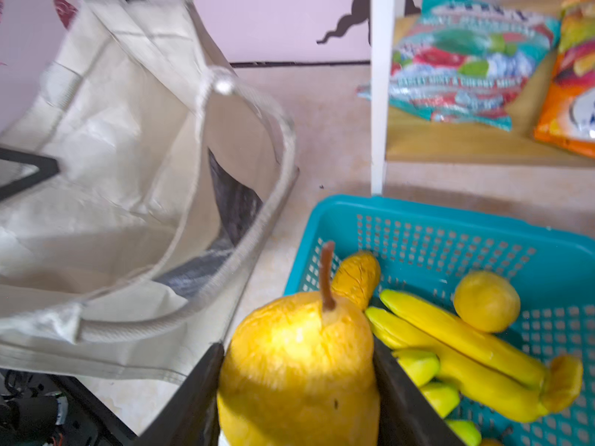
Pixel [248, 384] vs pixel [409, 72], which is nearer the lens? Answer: pixel [248, 384]
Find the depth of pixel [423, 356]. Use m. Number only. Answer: 0.255
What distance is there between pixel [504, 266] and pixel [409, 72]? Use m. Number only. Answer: 0.206
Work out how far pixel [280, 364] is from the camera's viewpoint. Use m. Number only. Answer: 0.075
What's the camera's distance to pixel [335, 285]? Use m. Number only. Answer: 0.303
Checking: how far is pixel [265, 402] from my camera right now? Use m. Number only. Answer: 0.074
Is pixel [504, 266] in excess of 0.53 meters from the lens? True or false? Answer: false
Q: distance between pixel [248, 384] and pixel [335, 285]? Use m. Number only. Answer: 0.236
